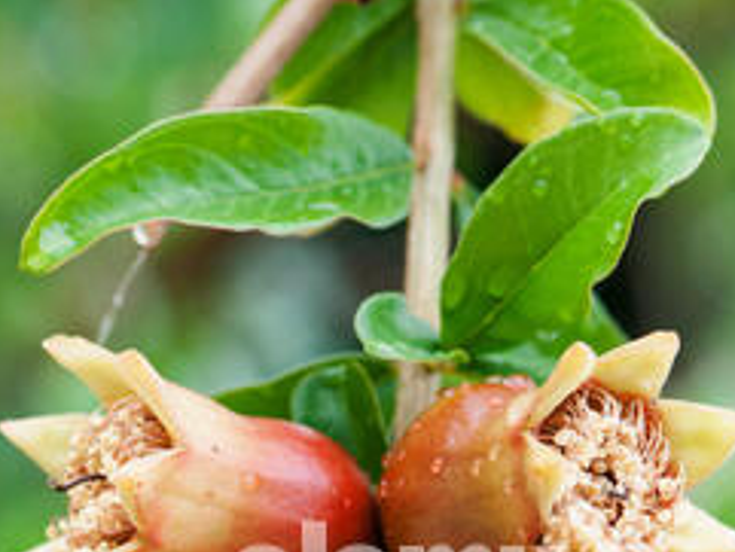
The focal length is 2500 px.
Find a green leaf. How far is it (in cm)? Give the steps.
Position in the image: (230, 178)
Edge pixels: (41, 208), (407, 154)
Size in the image = √((407 − 41)² + (208 − 154)²) = 370 px
Physical size ≈ 4.0 cm
Depth = focal length × physical size / size in the image = 2500 × 4.0 / 370 = 27.0 cm
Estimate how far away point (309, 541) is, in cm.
25.6
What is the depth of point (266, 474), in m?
0.256
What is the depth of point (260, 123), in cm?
27.1
